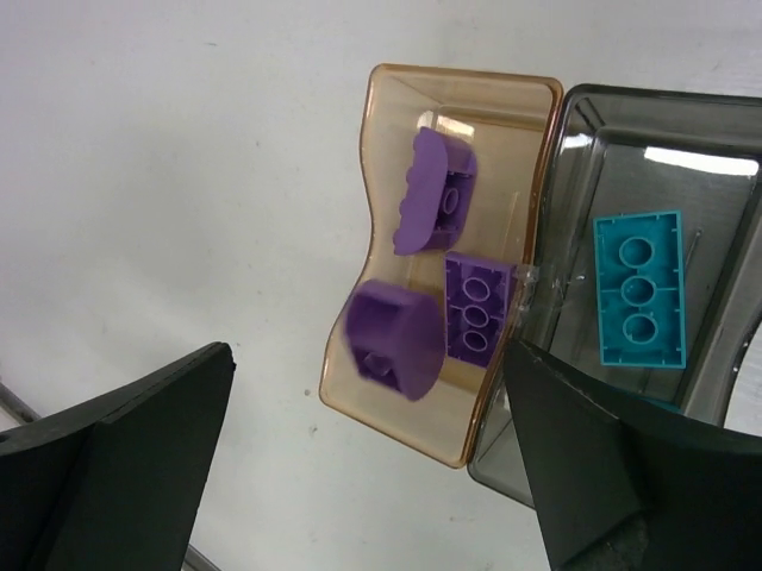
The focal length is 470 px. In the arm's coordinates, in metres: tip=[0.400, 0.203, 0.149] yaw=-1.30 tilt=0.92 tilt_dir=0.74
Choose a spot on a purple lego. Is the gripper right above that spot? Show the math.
Purple lego: pixel (441, 177)
Spot straight below the gripper: (469, 313)
Gap right in the image ≈ -0.010 m
Gap up in the image ≈ 0.064 m
Image right, in the arm's axes = (cos(yaw), sin(yaw)) = (cos(-1.30), sin(-1.30)) = (0.267, -0.964)
Image up, in the arm's axes = (-sin(yaw), cos(yaw)) = (0.964, 0.267)
Move = gap right × image right + gap up × image up = -0.010 × (0.267, -0.964) + 0.064 × (0.964, 0.267) = (0.059, 0.027) m
Goal = tip + move = (0.400, 0.203) + (0.059, 0.027) = (0.459, 0.230) m
Distance to move = √(0.059² + 0.027²) = 0.065 m
Lined up (within 0.02 m)? 0.065 ≥ 0.02, so no
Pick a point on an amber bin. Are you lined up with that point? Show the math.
Amber bin: pixel (504, 113)
Spot straight below the gripper: (469, 313)
Gap right in the image ≈ 0.011 m
Gap up in the image ≈ 0.098 m
Image right, in the arm's axes = (cos(yaw), sin(yaw)) = (cos(-1.30), sin(-1.30)) = (0.267, -0.964)
Image up, in the arm's axes = (-sin(yaw), cos(yaw)) = (0.964, 0.267)
Move = gap right × image right + gap up × image up = 0.011 × (0.267, -0.964) + 0.098 × (0.964, 0.267) = (0.097, 0.016) m
Goal = tip + move = (0.400, 0.203) + (0.097, 0.016) = (0.497, 0.219) m
Distance to move = √(0.097² + 0.016²) = 0.098 m
Lined up (within 0.02 m)? 0.098 ≥ 0.02, so no
